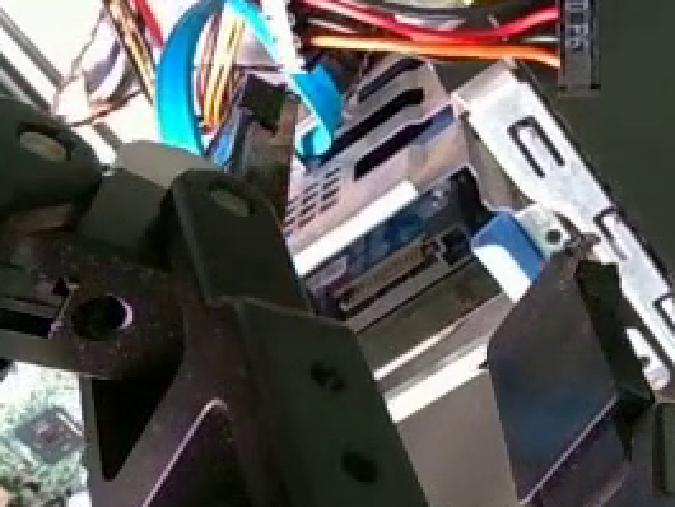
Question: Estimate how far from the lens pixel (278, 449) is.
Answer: 7.8 cm

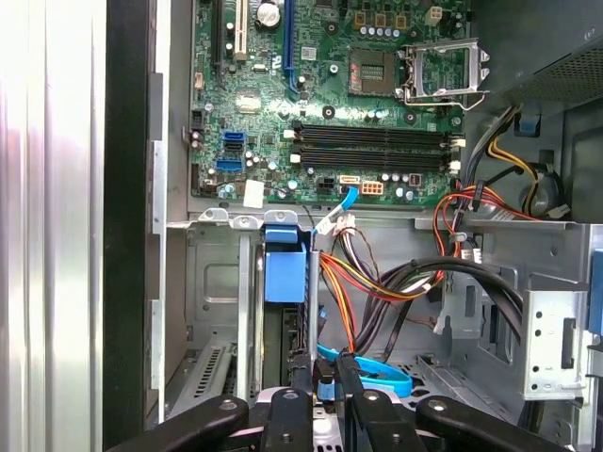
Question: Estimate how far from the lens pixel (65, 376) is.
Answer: 34.4 cm

